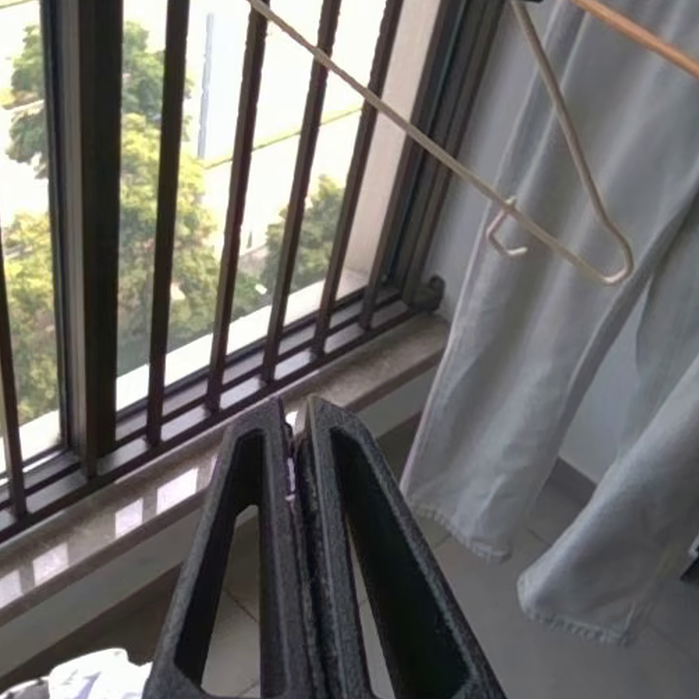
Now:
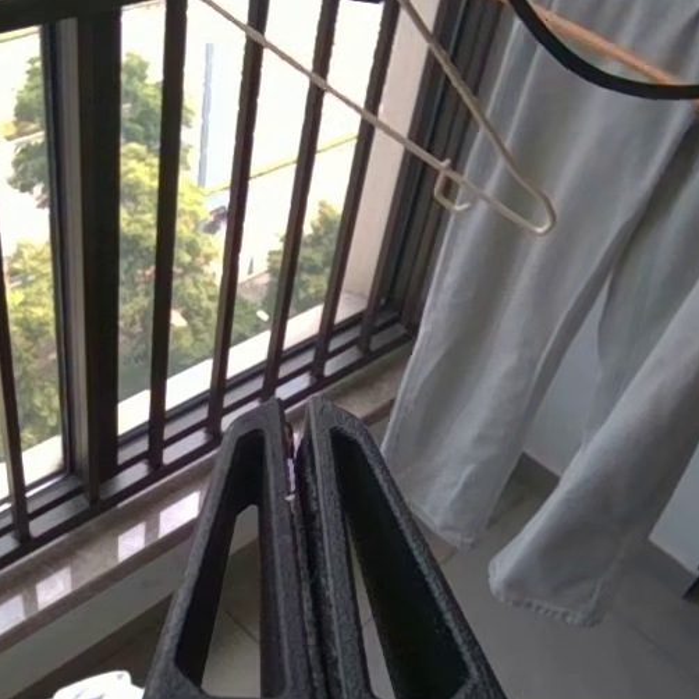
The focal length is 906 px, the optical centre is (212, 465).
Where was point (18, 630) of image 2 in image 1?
[15, 606]
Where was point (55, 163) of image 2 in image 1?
[54, 133]
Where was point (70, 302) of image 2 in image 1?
[68, 275]
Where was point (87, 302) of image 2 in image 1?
[85, 275]
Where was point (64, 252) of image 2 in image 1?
[63, 224]
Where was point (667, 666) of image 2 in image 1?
[662, 648]
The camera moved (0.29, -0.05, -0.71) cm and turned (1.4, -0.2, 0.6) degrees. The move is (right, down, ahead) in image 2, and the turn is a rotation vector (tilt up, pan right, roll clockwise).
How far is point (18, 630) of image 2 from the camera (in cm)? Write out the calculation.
Same point in image 1: (15, 606)
Lens distortion: small
Without the rotation = (15, 606) rotated by (-1.4, 0.2, -0.6) degrees = (19, 631)
Parallax in x = 19 - 18 = 1 px, too small to triangulate
Estimated depth ≈ 137.0 cm
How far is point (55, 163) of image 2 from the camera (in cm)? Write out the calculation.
Same point in image 1: (54, 133)
Lens distortion: small
Without the rotation = (54, 133) rotated by (-1.4, 0.2, -0.6) degrees = (55, 160)
Parallax in y = 160 - 163 = -3 px, too small to triangulate
Estimated depth ≈ 107.6 cm
